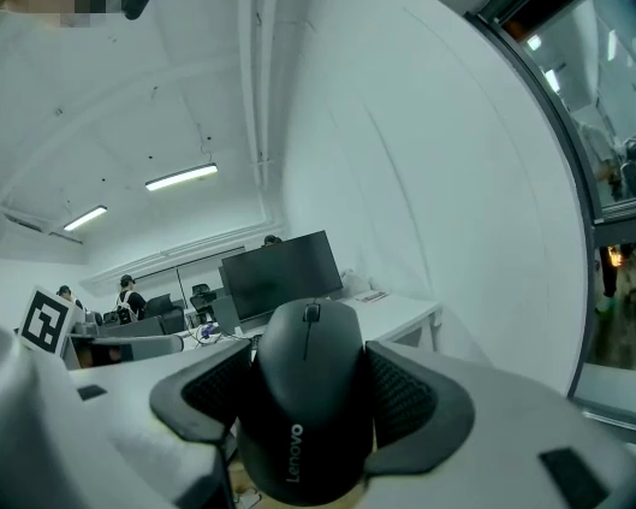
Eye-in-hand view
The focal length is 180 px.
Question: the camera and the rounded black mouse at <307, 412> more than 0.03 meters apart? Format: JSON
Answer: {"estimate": true}

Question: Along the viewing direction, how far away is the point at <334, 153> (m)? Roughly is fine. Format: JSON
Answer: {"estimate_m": 1.2}

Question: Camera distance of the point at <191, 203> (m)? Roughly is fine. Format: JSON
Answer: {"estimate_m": 2.9}

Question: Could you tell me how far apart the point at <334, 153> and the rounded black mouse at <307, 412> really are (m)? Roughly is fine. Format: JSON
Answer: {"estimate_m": 1.3}

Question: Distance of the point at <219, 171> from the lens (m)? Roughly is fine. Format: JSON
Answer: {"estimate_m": 2.8}

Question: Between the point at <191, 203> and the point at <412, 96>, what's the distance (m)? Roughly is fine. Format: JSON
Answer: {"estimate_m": 3.6}

